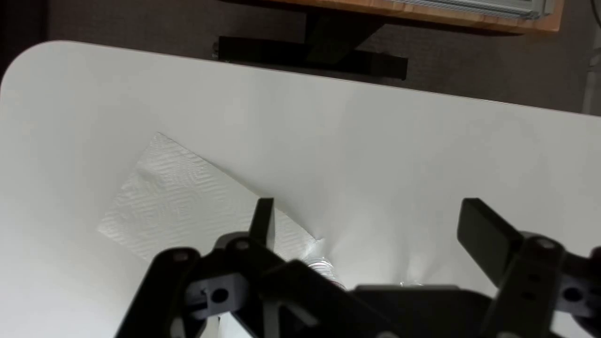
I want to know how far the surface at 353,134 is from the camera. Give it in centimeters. I'd estimate 49.7 centimeters.
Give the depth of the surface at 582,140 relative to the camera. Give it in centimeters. It's 53.5 centimeters away.
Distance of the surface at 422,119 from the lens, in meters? 0.508 meters from the camera.
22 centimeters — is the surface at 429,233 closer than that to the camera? nope
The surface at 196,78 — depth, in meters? Roughly 0.465 meters.
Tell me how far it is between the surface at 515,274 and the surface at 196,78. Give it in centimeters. roughly 45.0 centimeters
